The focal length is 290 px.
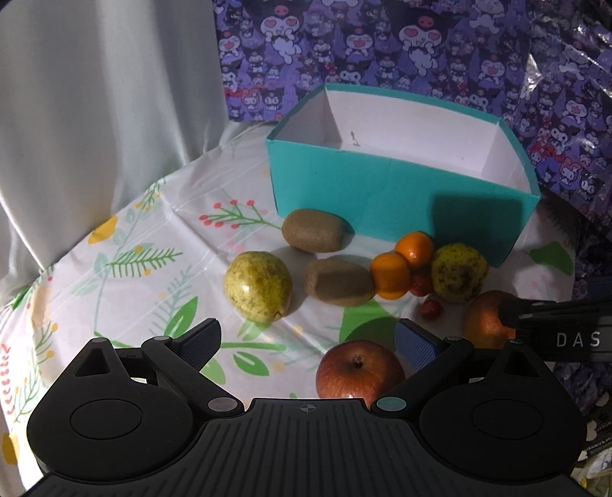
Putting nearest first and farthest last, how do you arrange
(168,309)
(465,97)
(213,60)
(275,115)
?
(168,309) < (465,97) < (213,60) < (275,115)

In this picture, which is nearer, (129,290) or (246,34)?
(129,290)

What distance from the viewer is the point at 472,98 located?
0.343m

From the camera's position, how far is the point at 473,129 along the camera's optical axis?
357 millimetres

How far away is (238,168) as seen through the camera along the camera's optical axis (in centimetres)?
43.6

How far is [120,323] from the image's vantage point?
0.883 ft

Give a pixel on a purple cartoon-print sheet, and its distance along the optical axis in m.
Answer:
(383, 42), 0.318 m

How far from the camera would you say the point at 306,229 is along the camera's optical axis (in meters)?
0.297

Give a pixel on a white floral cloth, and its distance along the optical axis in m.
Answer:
(153, 268), 0.317 m

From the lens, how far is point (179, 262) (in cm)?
32.1

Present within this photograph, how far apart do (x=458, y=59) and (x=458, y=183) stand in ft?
0.803

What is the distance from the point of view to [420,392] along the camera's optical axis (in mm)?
64

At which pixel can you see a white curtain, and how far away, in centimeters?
(96, 115), 28.7 centimeters

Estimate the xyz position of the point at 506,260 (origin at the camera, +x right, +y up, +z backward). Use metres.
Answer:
(0.249, -0.010, -0.293)

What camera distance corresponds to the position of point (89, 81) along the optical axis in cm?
24.7

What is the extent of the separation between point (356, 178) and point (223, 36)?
342mm

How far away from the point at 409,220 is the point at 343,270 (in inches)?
3.74

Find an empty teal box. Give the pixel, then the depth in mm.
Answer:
[402, 199], 271 mm

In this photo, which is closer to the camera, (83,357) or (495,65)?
(83,357)

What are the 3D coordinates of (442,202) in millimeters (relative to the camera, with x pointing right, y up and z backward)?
(134, 49, -257)

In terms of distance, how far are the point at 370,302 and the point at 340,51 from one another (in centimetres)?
35.9
